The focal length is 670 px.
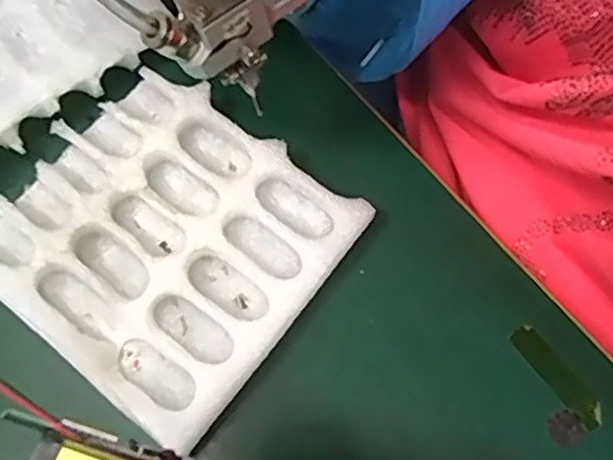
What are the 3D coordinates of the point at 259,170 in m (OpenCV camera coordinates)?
(-0.021, -0.026, 0.296)

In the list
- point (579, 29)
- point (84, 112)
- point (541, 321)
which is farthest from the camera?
point (84, 112)

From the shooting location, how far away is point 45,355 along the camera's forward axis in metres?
0.286

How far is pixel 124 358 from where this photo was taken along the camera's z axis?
0.916ft

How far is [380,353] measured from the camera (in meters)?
0.287

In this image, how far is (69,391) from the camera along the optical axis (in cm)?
27.6

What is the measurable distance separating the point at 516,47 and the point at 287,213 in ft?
0.418

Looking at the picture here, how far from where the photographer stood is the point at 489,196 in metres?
0.361

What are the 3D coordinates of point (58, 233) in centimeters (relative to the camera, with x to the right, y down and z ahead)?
(-10.6, 0.2, 28.3)

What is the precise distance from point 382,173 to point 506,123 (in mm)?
62

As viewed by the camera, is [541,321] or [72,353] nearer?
[72,353]

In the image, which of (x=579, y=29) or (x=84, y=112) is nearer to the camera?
(x=579, y=29)

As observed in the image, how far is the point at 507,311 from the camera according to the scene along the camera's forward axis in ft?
0.964

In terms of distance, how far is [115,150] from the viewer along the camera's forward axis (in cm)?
31.2

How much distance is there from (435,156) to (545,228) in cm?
7.2

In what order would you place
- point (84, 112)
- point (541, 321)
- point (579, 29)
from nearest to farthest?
point (579, 29)
point (541, 321)
point (84, 112)

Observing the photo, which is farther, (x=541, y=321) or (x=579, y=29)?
(x=541, y=321)

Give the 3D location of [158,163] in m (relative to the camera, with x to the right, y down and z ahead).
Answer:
(-0.069, -0.031, 0.310)

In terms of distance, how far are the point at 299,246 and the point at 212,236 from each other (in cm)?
3.7

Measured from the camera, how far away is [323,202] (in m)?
0.294

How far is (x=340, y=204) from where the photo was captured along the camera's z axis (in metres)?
0.291

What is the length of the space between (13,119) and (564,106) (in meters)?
0.234

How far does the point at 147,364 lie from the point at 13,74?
0.150 m
